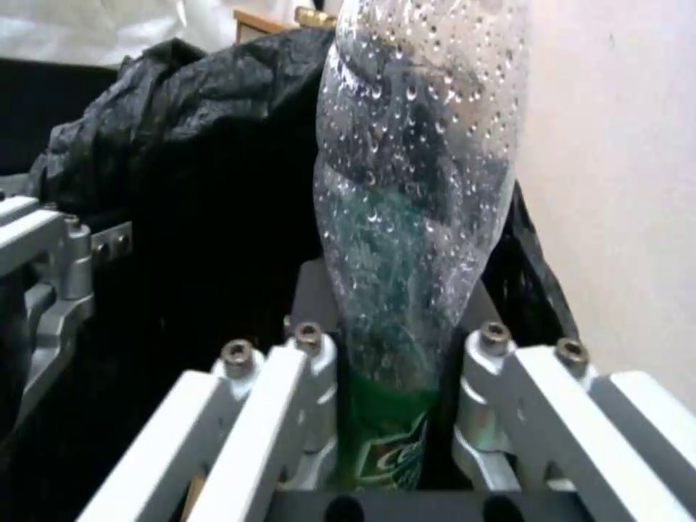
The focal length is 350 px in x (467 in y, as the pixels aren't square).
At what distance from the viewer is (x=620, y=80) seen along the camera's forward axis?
0.60 meters

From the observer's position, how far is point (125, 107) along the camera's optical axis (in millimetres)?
140

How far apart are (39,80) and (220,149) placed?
1.965 ft

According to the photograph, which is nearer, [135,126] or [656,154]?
[135,126]

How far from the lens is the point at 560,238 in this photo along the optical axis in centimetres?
68.7

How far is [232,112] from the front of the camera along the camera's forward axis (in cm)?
15.8

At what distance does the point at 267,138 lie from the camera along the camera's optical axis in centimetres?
16.7

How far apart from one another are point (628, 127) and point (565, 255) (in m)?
0.19

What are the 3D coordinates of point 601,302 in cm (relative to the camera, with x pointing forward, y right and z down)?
(65.6, 47.1, 6.1)

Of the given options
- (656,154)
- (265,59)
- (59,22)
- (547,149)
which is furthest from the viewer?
(547,149)

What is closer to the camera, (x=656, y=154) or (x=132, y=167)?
(x=132, y=167)

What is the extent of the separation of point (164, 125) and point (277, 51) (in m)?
0.06

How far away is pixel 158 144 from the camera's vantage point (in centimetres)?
14.4

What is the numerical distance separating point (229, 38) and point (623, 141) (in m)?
0.76

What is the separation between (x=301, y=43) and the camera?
0.17 m

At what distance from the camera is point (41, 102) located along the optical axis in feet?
1.84

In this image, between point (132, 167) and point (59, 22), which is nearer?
point (132, 167)

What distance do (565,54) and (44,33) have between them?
0.84 metres

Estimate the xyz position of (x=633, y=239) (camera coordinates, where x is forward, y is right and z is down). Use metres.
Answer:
(0.613, 0.495, -0.025)

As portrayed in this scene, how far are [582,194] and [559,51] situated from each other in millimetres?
203

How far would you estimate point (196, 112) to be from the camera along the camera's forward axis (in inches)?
6.02

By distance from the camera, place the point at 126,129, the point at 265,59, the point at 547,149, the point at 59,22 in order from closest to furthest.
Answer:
the point at 126,129, the point at 265,59, the point at 59,22, the point at 547,149

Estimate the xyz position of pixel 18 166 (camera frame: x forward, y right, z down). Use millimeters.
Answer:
(561, -526, -110)
